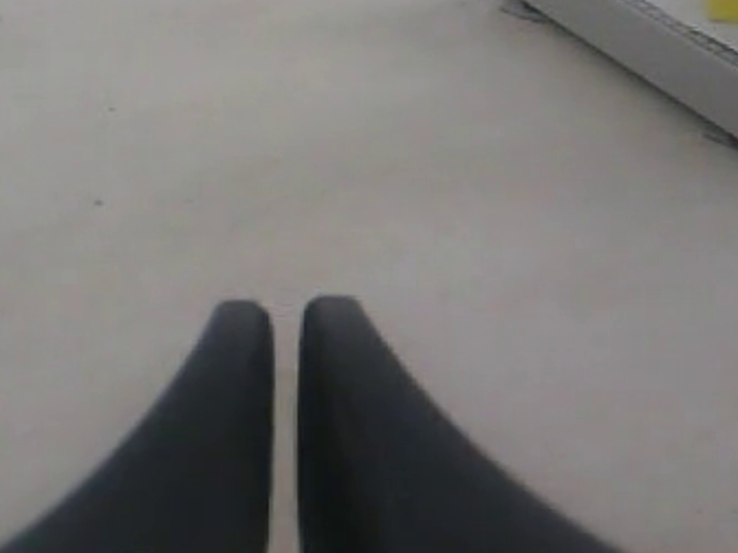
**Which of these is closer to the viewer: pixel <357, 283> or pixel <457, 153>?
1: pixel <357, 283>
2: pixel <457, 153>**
1

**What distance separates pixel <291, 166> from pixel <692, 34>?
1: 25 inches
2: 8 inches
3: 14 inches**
2

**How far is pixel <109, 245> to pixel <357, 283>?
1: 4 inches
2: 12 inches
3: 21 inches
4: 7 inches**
1

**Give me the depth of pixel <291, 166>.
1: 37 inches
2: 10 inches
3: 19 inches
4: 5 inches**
3

